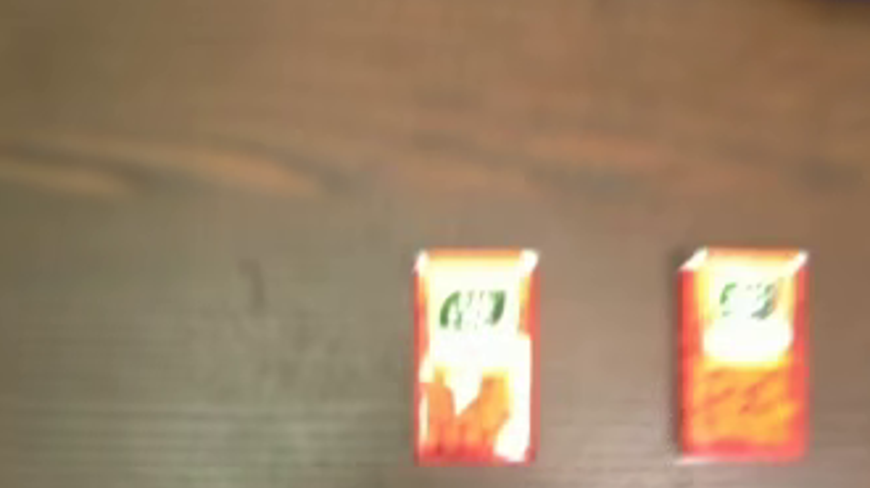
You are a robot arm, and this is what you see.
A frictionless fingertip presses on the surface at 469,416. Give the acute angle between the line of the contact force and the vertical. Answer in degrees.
13
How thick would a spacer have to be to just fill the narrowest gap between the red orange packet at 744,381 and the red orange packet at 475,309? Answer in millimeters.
45
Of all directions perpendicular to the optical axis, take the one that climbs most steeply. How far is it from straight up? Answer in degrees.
79
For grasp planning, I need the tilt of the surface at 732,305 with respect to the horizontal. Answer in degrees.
1
